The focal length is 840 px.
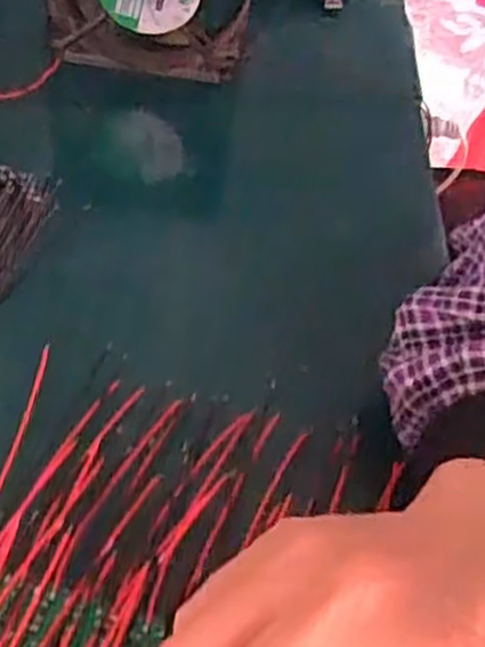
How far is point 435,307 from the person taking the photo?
0.341 meters

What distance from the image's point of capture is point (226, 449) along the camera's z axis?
1.106 feet

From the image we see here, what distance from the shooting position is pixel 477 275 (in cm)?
35.7

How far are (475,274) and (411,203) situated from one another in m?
0.131

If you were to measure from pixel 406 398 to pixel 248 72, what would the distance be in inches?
9.93

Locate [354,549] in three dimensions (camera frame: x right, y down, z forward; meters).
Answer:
(0.027, 0.056, 0.232)

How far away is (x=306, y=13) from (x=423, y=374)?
1.053ft

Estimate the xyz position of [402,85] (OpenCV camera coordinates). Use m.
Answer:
(0.099, -0.150, 0.524)

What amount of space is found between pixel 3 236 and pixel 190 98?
0.172 meters

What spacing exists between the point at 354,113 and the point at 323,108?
0.018m

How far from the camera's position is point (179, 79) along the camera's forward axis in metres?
0.500

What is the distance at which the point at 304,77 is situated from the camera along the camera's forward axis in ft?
1.658

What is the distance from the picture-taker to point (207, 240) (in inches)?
19.55

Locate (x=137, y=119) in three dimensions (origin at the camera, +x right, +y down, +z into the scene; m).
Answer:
(-0.065, -0.128, 0.508)

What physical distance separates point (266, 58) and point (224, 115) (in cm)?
4.3

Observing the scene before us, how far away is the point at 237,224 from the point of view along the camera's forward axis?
505 millimetres

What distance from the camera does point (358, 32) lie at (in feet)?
1.818

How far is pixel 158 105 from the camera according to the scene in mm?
508
